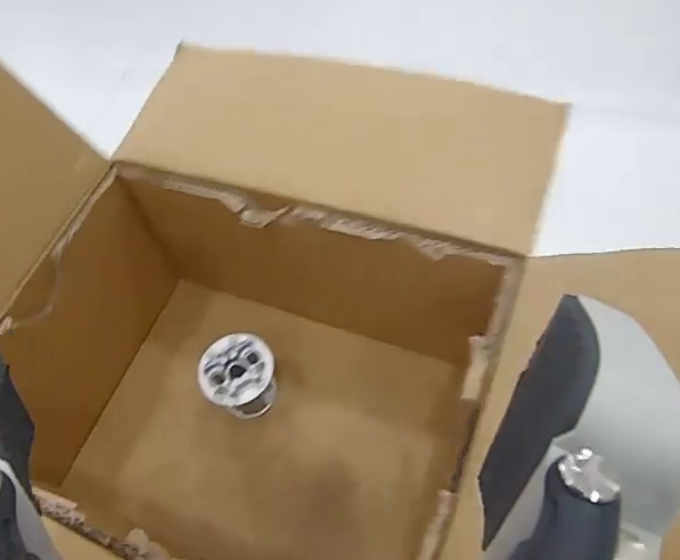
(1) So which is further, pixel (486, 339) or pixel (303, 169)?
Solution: Pixel (303, 169).
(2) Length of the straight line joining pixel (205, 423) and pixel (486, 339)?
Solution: 25.0 cm.
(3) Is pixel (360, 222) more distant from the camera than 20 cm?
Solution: Yes.
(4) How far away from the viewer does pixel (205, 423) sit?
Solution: 44.1 cm.
